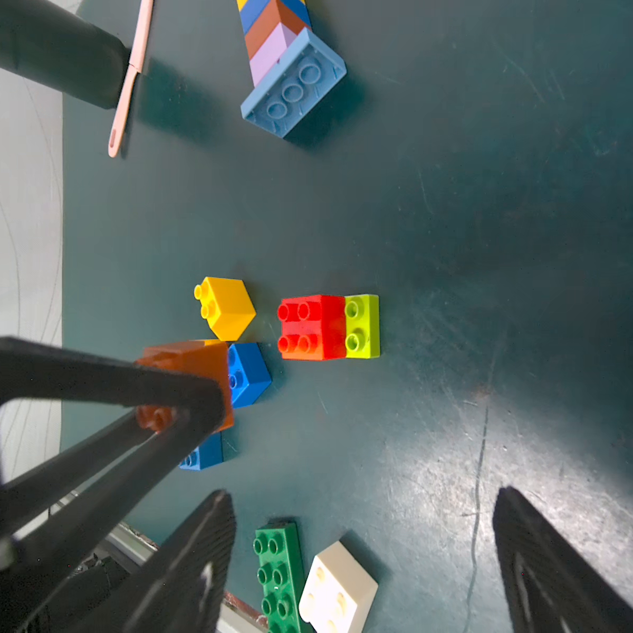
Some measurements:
direct distance the yellow brick seen at 226,308–the red lego brick seen at 313,322:
3.5 inches
breadth of the red lego brick seen at 313,322:
1.5 inches
the yellow brick seen at 226,308 real width:
1.3 inches
